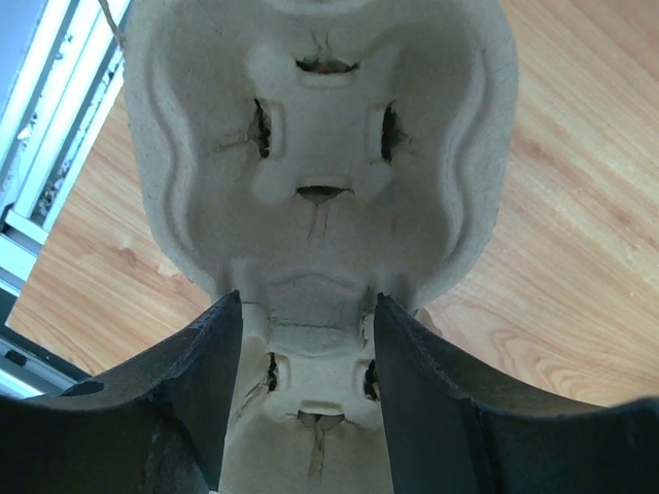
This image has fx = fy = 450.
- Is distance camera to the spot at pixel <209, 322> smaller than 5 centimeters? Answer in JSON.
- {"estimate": false}
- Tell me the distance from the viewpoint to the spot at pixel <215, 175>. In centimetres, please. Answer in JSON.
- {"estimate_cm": 14.3}
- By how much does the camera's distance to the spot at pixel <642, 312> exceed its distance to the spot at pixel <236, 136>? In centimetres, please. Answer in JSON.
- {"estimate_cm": 8.3}
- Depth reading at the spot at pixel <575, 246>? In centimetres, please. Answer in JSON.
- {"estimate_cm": 22.0}
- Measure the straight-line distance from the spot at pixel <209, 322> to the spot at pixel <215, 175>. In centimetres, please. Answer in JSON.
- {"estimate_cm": 5.4}
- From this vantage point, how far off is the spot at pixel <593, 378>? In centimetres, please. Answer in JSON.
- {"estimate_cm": 24.8}
